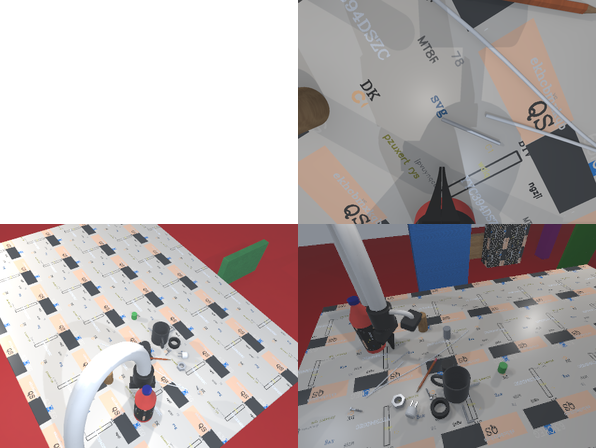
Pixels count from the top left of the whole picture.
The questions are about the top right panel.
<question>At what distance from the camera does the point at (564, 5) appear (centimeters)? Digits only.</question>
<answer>12</answer>
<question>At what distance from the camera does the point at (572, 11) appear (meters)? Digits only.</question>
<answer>0.13</answer>
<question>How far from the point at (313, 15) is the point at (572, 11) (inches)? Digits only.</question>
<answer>8</answer>
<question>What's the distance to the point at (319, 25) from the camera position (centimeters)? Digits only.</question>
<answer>13</answer>
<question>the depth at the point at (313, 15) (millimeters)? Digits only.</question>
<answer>126</answer>
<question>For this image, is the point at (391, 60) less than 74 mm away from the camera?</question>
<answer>no</answer>
